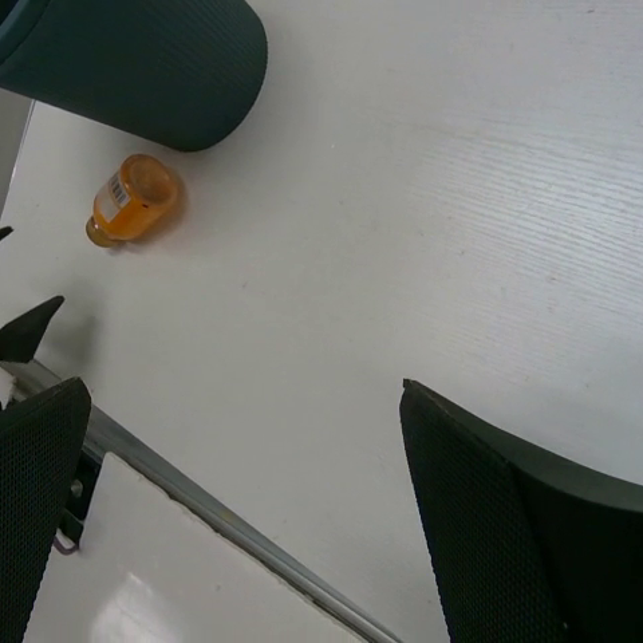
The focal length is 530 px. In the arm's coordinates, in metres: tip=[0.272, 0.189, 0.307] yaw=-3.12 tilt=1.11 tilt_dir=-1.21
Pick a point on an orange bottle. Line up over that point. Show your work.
Orange bottle: pixel (131, 198)
Where the gripper would land: (471, 391)
Gap right in the image ≈ -0.294 m
Gap up in the image ≈ 0.185 m
Image right, in the arm's axes = (cos(yaw), sin(yaw)) = (cos(-3.12), sin(-3.12)) = (-1.000, -0.022)
Image up, in the arm's axes = (-sin(yaw), cos(yaw)) = (0.022, -1.000)
Move = gap right × image right + gap up × image up = -0.294 × (-1.000, -0.022) + 0.185 × (0.022, -1.000) = (0.298, -0.179) m
New position = tip + move = (0.272, 0.189) + (0.298, -0.179) = (0.570, 0.010) m
Distance to move = √(0.298² + (-0.179)²) = 0.348 m
Lined up before moving (within 0.02 m)? 0.348 ≥ 0.02, so no
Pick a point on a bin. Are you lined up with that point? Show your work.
Bin: pixel (131, 54)
Where the gripper would land: (471, 391)
Gap right in the image ≈ -0.201 m
Gap up in the image ≈ 0.252 m
Image right, in the arm's axes = (cos(yaw), sin(yaw)) = (cos(-3.12), sin(-3.12)) = (-1.000, -0.022)
Image up, in the arm's axes = (-sin(yaw), cos(yaw)) = (0.022, -1.000)
Move = gap right × image right + gap up × image up = -0.201 × (-1.000, -0.022) + 0.252 × (0.022, -1.000) = (0.207, -0.248) m
New position = tip + move = (0.272, 0.189) + (0.207, -0.248) = (0.479, -0.059) m
Distance to move = √(0.207² + (-0.248)²) = 0.323 m
Lined up (within 0.02 m)? 0.323 ≥ 0.02, so no
